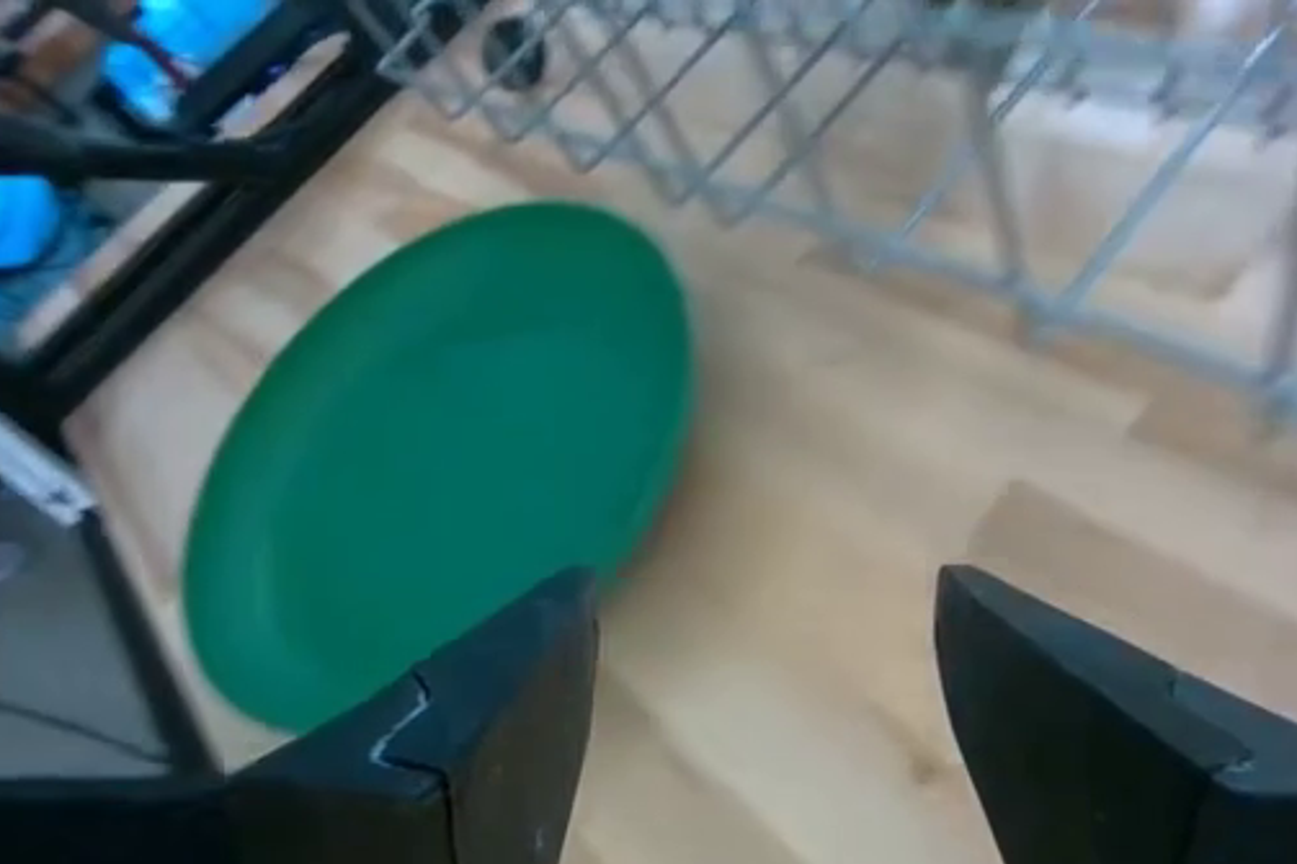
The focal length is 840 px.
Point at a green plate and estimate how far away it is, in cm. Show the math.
Position in the image: (447, 460)
Edge pixels: (187, 574), (684, 319)
Size in pixels = sqrt((684 - 187)^2 + (574 - 319)^2) = 559 px
Real size: about 24.7 cm
Distance from the camera = focal length * real size / size in pixels = 840 * 24.7 / 559 = 37.1 cm
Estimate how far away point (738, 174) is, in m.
0.404
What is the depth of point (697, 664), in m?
0.285
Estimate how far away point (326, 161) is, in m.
0.599
